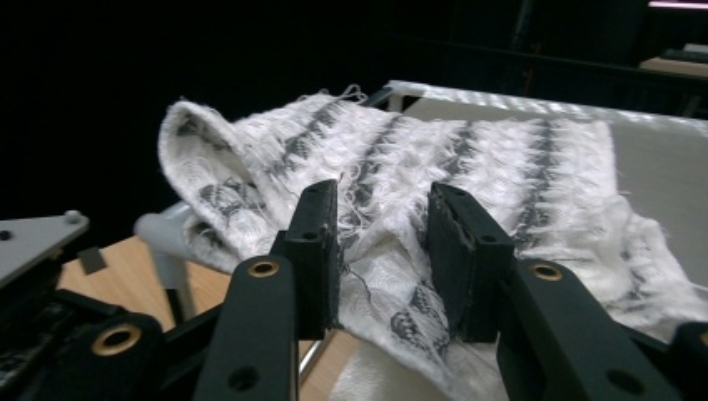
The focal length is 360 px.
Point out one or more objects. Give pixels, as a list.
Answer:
- cloth (486, 151)

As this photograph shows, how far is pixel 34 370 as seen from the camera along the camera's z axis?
16.1cm

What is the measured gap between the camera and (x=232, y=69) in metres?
1.092

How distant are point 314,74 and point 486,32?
814 millimetres

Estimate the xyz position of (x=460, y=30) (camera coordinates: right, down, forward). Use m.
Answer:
(0.413, -0.656, 1.400)

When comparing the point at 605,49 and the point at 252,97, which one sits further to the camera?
the point at 605,49

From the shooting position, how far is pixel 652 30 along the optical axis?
4.063 ft

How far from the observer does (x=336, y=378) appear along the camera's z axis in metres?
0.284

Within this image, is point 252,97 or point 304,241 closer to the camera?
point 304,241

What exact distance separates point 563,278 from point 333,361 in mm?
262

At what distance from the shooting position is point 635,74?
37.08 inches

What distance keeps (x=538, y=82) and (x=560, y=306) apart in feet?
6.656

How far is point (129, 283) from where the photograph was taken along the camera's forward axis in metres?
0.370

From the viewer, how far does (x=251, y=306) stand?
0.199 ft

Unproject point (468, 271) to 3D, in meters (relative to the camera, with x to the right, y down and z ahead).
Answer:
(0.024, 0.015, 0.077)

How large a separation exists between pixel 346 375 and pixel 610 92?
5.266ft

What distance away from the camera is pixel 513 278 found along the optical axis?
72 mm

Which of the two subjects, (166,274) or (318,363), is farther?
(318,363)
